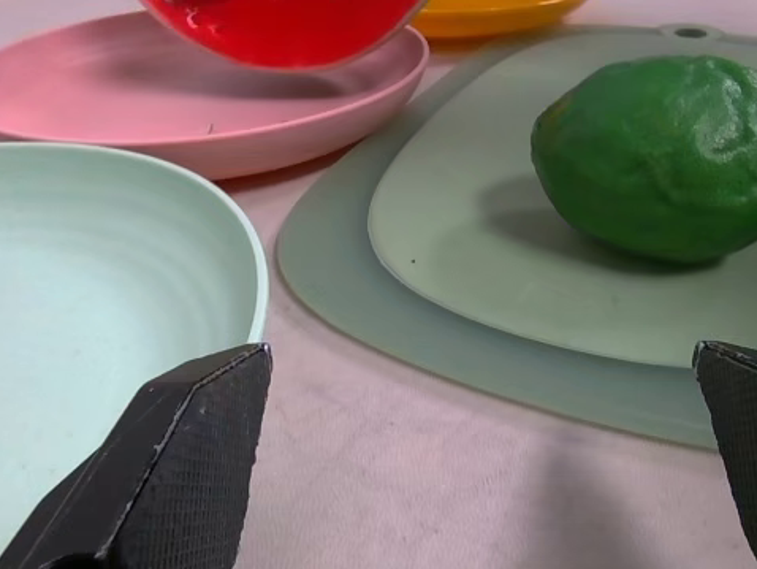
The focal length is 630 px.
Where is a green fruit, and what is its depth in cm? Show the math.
Pixel: (675, 157)
Endpoints: (673, 56), (673, 260)
Size in pixels = 260 - 56 = 204 px
True size ≈ 5.2 cm
Depth = focal length × true size / size in pixels = 630 × 5.2 / 204 = 16.1 cm
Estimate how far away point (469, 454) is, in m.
0.132
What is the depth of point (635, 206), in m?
0.155
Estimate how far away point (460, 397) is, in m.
0.144
